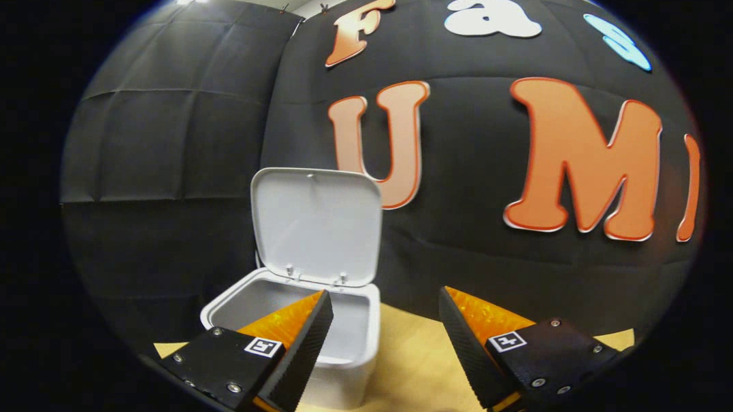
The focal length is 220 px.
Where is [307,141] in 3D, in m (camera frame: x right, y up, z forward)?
(-0.180, 0.217, 0.612)

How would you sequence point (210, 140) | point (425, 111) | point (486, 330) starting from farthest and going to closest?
point (210, 140) → point (425, 111) → point (486, 330)

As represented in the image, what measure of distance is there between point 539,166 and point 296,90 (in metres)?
0.723

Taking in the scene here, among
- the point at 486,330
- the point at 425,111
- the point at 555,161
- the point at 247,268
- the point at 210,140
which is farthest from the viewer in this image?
the point at 247,268

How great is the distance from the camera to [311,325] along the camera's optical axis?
0.102 metres

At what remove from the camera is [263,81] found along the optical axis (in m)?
0.624

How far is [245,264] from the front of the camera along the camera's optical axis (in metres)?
0.694

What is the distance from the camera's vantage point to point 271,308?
0.338 m

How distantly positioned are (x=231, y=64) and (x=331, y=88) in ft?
1.398

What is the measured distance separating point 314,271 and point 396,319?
356 millimetres

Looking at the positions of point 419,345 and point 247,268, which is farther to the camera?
point 247,268

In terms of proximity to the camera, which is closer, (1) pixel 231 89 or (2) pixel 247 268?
(1) pixel 231 89

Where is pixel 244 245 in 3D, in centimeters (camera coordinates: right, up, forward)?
(-44.1, -16.6, 69.0)

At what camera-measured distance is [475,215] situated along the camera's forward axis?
14.61 inches

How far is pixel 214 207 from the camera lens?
23.18 inches

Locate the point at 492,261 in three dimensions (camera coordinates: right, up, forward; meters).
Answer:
(0.245, -0.127, 0.365)

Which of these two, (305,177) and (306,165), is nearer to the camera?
(305,177)

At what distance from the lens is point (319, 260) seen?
322 mm

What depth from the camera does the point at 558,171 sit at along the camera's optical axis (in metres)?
0.249

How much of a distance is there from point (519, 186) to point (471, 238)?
146 millimetres

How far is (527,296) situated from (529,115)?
15.79 inches

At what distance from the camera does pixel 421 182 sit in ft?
1.402

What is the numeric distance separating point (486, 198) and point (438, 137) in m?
0.160
